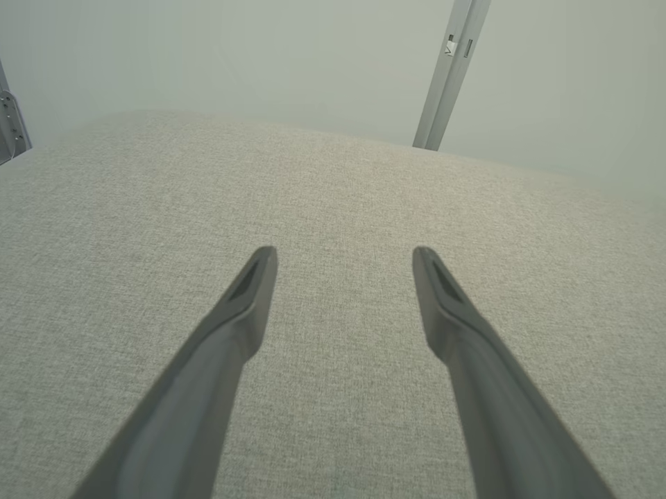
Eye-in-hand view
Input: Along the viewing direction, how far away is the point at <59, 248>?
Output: It's about 9.1 inches away.
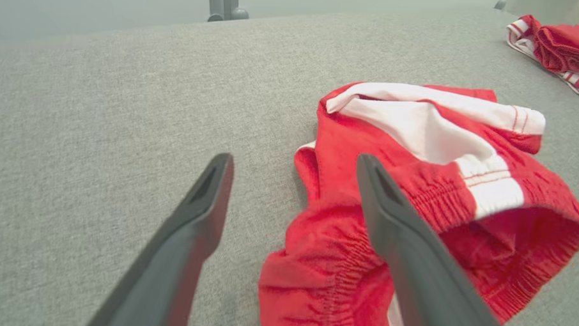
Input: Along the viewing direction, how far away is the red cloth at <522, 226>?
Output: It's about 6.8 inches away.
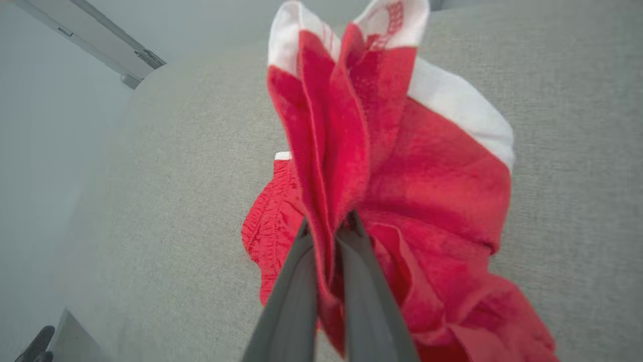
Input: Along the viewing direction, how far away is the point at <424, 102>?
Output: It's about 4.5 inches away.
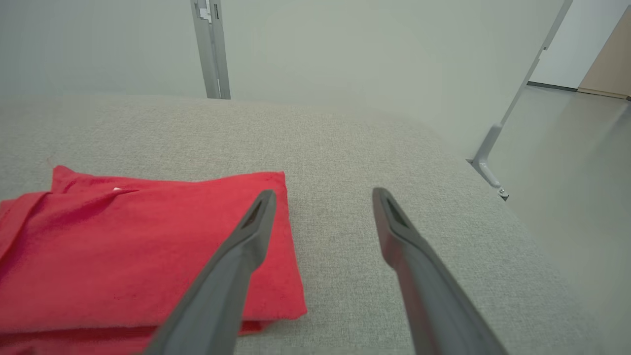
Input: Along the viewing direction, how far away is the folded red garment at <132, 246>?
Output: It's about 6.0 inches away.
